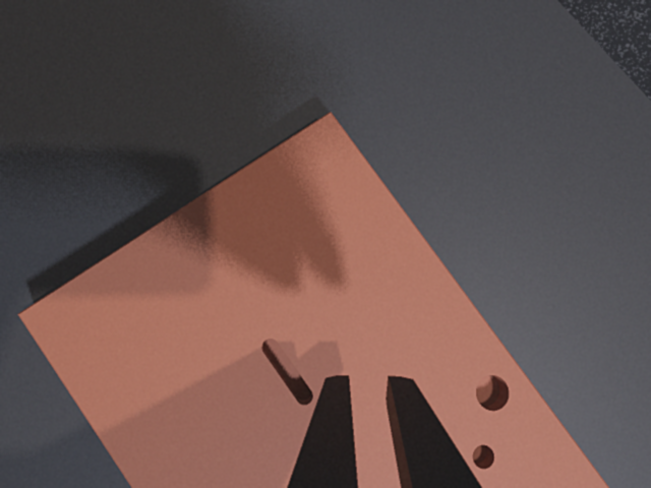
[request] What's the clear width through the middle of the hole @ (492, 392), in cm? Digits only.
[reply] 1.0
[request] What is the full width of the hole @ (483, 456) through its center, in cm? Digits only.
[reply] 0.6
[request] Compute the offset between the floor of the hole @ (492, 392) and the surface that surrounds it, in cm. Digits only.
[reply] 0.5
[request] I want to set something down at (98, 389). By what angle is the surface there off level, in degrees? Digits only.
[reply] 0
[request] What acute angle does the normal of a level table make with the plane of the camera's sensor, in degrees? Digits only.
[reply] 80
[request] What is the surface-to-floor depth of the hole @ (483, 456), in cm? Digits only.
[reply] 0.4
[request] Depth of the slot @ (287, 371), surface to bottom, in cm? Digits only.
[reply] 0.6
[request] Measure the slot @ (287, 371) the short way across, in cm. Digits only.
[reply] 0.5
